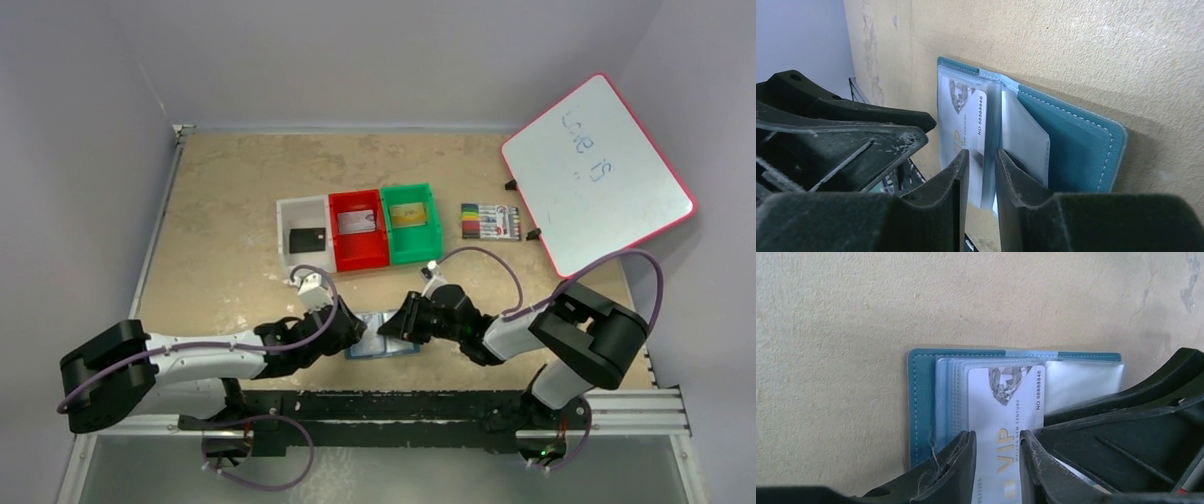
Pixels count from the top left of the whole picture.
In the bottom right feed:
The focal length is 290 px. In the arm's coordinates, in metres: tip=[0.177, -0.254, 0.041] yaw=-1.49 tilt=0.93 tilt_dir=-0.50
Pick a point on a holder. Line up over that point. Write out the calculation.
Holder: at (922, 405)
Spot straight below the gripper: (980, 430)
Gap right in the image ≈ -0.029 m
Gap up in the image ≈ 0.014 m
Image right, in the arm's axes = (cos(yaw), sin(yaw)) = (cos(-1.49), sin(-1.49)) = (0.081, -0.997)
Image up, in the arm's axes = (-sin(yaw), cos(yaw)) = (0.997, 0.081)
Move = gap right · image right + gap up · image up = -0.029 · (0.081, -0.997) + 0.014 · (0.997, 0.081) = (0.012, 0.030) m
New position = tip + move = (0.177, -0.254) + (0.012, 0.030) = (0.189, -0.224) m
Distance to move = √(0.012² + 0.030²) = 0.032 m
Already lined up (within 0.02 m)? 0.032 ≥ 0.02, so no
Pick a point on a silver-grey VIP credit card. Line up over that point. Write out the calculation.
Silver-grey VIP credit card: at (1005, 402)
Spot straight below the gripper: (980, 430)
Gap right in the image ≈ 0.015 m
Gap up in the image ≈ 0.015 m
Image right, in the arm's axes = (cos(yaw), sin(yaw)) = (cos(-1.49), sin(-1.49)) = (0.081, -0.997)
Image up, in the arm's axes = (-sin(yaw), cos(yaw)) = (0.997, 0.081)
Move = gap right · image right + gap up · image up = 0.015 · (0.081, -0.997) + 0.015 · (0.997, 0.081) = (0.016, -0.014) m
New position = tip + move = (0.177, -0.254) + (0.016, -0.014) = (0.193, -0.268) m
Distance to move = √(0.016² + (-0.014)²) = 0.021 m
Already lined up (within 0.02 m)? 0.021 ≥ 0.02, so no
